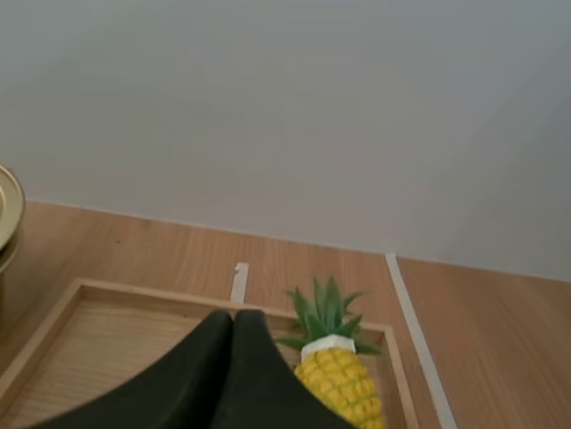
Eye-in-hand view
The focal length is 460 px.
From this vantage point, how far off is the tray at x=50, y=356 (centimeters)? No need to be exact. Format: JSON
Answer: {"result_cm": 31}
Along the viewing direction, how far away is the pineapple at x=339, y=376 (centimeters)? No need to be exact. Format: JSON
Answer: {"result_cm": 27}
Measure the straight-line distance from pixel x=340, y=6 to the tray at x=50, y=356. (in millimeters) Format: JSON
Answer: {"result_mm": 364}
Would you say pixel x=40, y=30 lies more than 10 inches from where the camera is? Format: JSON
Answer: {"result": true}
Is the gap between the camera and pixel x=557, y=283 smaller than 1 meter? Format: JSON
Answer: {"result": true}
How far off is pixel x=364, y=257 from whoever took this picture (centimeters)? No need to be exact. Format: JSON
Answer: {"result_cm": 52}
